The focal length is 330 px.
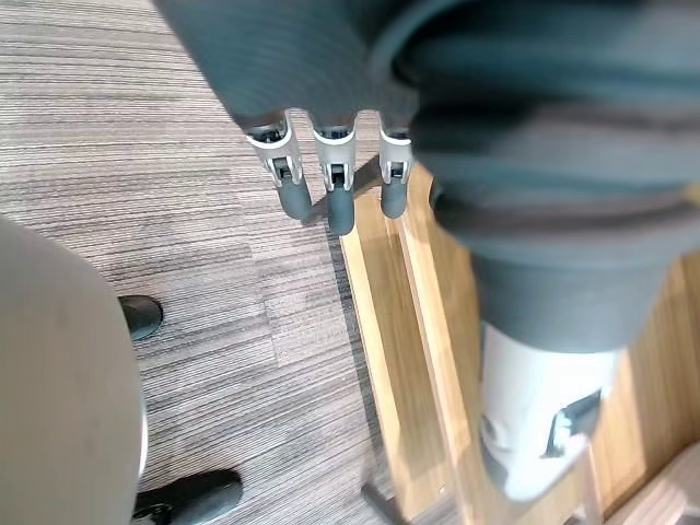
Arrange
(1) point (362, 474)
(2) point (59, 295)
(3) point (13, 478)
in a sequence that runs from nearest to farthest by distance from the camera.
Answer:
(3) point (13, 478) < (2) point (59, 295) < (1) point (362, 474)

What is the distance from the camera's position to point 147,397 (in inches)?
18.70

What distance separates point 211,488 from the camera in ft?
1.608

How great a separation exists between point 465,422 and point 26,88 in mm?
700

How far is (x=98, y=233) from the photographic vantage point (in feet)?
1.502

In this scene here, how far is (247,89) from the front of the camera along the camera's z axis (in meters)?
0.076

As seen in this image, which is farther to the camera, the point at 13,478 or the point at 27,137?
the point at 27,137

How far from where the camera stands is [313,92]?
0.250ft

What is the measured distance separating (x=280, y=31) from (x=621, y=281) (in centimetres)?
7.1

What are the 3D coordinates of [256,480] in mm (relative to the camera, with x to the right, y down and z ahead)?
(-168, 340, 536)

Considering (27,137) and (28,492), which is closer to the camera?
(28,492)

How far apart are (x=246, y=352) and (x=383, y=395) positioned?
235mm

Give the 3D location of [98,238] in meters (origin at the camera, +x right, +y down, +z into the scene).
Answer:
(-0.362, -0.045, 0.458)

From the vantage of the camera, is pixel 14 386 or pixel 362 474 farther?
pixel 362 474

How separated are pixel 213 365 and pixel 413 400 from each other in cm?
33.1

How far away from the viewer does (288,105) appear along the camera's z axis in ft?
0.275

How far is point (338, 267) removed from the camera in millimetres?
628

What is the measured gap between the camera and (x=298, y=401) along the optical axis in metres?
0.575

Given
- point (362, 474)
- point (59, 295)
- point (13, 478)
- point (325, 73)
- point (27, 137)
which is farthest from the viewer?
point (362, 474)

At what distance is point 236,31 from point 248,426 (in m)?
0.580

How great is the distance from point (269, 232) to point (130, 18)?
14.66 inches

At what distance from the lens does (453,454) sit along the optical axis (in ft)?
1.215

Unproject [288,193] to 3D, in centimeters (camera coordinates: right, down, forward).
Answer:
(-3.5, -3.9, 16.3)
